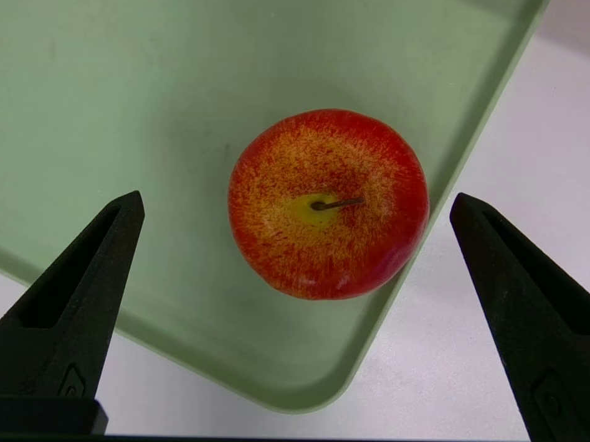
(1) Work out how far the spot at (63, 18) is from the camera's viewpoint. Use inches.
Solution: It's 8.3 inches away.
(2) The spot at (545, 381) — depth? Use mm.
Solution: 80 millimetres or so.
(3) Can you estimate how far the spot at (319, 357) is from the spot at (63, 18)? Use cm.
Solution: Somewhere around 23.2 centimetres.
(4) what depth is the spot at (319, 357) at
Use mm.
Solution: Around 221 millimetres.
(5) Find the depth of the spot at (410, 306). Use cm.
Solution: 21.8 centimetres from the camera.
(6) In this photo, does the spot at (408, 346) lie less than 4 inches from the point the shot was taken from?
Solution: No.
